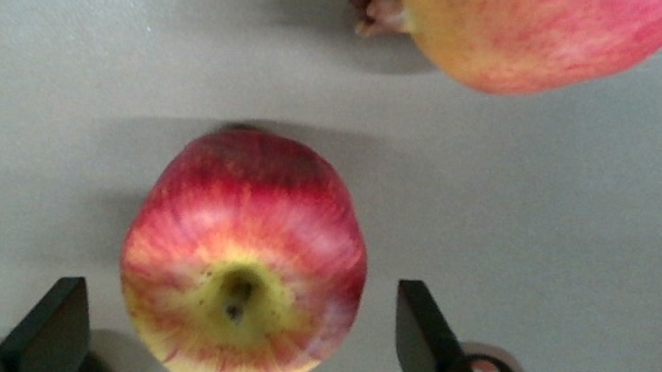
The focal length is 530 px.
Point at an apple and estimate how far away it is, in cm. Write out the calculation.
Position in the image: (245, 259)
Opposite edges: (143, 206), (352, 322)
Size in pixels = sqrt((352 - 143)^2 + (322 - 206)^2) = 239 px
True size: about 6.4 cm
Depth = focal length * true size / size in pixels = 530 * 6.4 / 239 = 14.2 cm
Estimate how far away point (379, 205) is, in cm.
19.9
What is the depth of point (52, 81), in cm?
18.7
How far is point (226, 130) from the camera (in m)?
0.19
